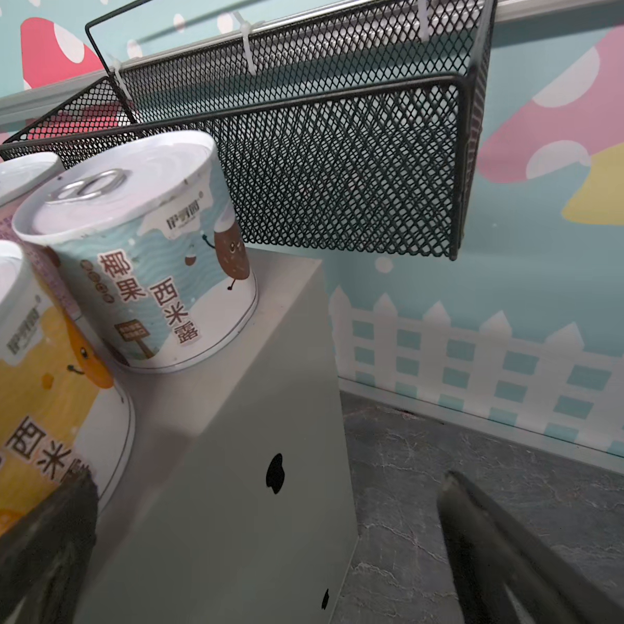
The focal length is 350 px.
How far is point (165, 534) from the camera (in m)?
0.109
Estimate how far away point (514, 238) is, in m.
0.323
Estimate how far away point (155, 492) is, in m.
0.105
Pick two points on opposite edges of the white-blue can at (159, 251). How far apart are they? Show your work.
Physical size ≈ 6.2 cm
Edges: (71, 293), (235, 217)
Apparent size = √((235 - 71)² + (293 - 217)²) = 181 px
